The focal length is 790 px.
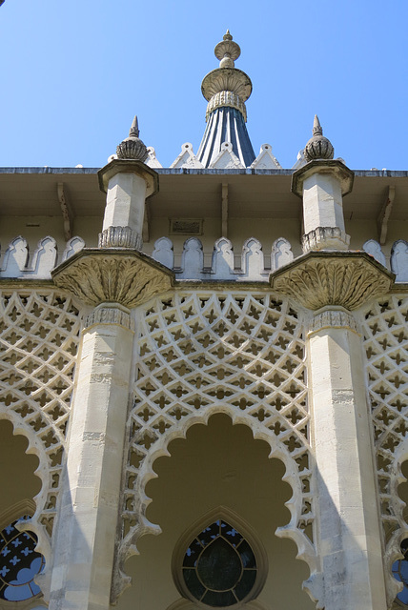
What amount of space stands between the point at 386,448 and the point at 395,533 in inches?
46.5

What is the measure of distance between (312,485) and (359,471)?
0.56 m

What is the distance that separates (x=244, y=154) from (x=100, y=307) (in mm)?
8896

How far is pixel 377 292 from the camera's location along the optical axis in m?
10.2

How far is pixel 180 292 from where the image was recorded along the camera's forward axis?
33.8 ft

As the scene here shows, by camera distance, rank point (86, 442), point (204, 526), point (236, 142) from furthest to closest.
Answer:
point (236, 142), point (204, 526), point (86, 442)

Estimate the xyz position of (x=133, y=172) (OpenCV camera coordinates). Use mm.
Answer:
(-965, -1831, 10836)

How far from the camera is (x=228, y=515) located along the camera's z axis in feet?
38.0

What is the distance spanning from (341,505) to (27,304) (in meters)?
4.74

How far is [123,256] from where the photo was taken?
9.91m

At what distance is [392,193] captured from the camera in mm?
12312

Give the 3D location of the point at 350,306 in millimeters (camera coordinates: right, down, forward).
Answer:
(1853, 18, 9969)

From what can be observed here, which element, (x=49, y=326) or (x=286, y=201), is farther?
(x=286, y=201)

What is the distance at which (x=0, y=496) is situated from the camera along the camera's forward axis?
38.3 feet

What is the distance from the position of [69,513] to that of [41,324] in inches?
104

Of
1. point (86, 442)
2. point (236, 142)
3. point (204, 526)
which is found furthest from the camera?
point (236, 142)

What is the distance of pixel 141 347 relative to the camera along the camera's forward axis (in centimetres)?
988

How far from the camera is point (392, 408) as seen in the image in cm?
943

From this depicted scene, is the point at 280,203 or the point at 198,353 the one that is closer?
the point at 198,353

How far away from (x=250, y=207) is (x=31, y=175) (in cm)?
351

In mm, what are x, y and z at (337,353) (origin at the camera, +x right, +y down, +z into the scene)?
(1610, 579, 9461)

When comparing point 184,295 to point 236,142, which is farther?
point 236,142

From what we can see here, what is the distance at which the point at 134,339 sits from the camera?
988cm
